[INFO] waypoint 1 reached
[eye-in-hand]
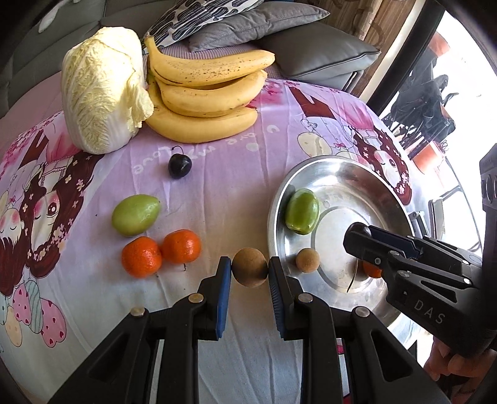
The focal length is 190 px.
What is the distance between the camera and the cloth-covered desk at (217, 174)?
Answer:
0.222 m
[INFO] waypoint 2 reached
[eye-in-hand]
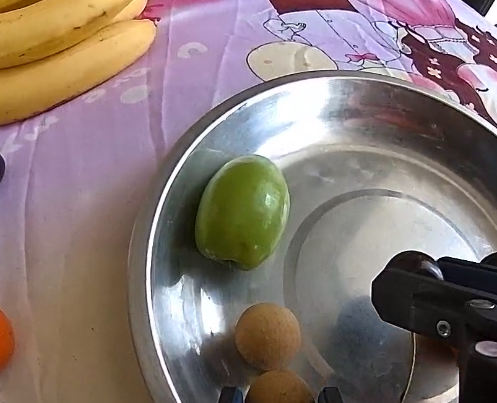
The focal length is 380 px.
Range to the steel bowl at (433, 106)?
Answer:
0.204 m
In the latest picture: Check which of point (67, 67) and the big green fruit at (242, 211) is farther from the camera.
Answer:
point (67, 67)
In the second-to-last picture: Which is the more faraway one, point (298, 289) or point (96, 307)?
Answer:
point (96, 307)
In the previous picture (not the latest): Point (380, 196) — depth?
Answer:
0.241 m
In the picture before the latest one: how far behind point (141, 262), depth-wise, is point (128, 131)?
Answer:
0.048 m
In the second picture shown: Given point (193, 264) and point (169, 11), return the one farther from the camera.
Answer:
point (169, 11)
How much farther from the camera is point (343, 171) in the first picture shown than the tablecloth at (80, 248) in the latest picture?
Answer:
0.076 m
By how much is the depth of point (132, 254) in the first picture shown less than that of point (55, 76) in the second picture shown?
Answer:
0.069 m
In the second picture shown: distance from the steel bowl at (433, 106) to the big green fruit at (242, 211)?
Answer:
0.139 m
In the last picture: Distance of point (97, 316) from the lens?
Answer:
0.147 m
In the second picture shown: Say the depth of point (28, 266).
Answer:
0.157 m
